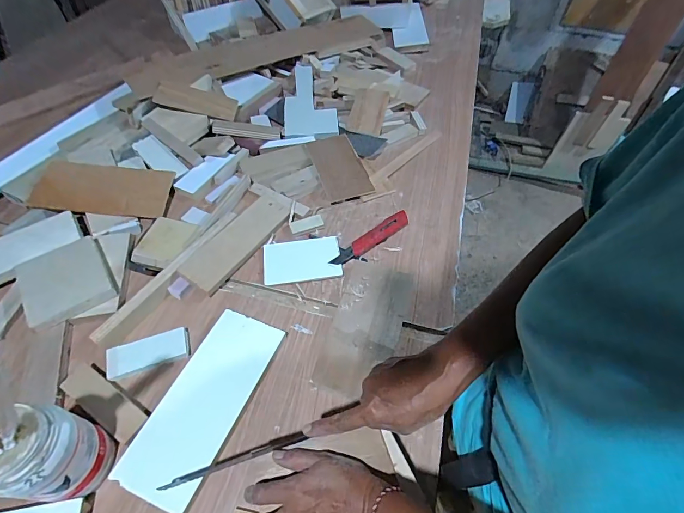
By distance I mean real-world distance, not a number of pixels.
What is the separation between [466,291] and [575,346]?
4.341ft

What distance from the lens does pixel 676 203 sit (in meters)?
0.199

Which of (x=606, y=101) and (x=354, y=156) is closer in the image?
(x=354, y=156)

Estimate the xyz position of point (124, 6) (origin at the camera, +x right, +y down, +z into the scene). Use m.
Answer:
(-0.632, -0.729, 1.084)

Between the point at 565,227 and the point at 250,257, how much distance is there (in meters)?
0.448

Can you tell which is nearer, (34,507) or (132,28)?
(34,507)

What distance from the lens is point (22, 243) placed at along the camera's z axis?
1.926 ft

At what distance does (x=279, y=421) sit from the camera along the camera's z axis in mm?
468

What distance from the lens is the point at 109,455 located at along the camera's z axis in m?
0.419

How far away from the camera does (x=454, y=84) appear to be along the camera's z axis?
0.953m

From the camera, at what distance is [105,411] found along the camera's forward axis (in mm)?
452

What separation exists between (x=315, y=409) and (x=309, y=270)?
210 millimetres

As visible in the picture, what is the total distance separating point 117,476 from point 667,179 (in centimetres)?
55.9

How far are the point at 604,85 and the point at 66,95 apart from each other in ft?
6.799

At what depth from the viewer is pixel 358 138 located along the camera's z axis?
2.541 feet

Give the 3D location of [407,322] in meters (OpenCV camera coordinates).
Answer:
(0.098, 0.098, 0.556)

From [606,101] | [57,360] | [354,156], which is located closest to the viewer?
[57,360]

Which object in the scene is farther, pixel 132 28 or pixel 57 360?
pixel 132 28

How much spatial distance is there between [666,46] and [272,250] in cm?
207.0

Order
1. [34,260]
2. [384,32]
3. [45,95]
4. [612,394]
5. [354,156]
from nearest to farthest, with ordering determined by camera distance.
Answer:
[612,394] < [34,260] < [354,156] < [45,95] < [384,32]

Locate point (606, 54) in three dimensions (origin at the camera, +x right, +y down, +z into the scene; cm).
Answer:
(127.7, -97.2, 179.3)

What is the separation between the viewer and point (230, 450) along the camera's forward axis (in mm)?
447

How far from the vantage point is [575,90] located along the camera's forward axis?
73.96 inches
